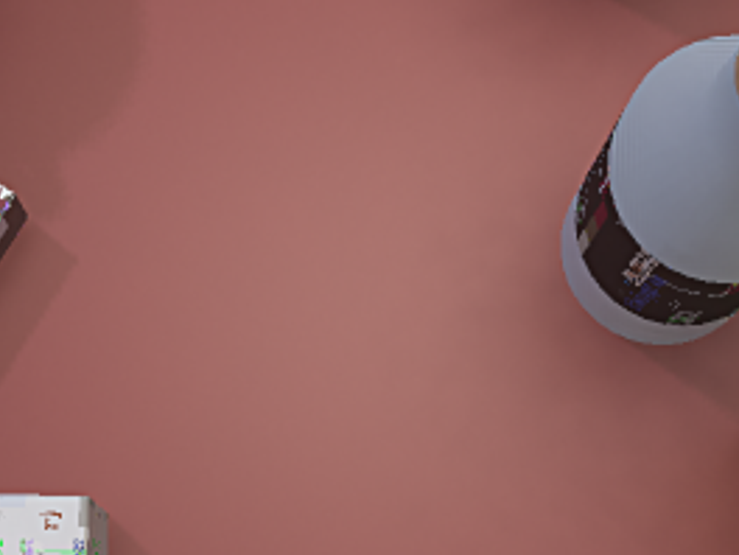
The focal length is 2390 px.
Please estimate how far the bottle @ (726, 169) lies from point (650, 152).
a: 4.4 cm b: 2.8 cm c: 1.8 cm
b
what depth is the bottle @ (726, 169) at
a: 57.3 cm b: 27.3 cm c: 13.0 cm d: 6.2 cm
a
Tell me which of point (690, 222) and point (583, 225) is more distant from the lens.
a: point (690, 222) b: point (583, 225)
b
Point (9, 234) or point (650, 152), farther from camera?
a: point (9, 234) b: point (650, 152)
a
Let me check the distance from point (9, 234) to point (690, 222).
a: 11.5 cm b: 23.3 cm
b
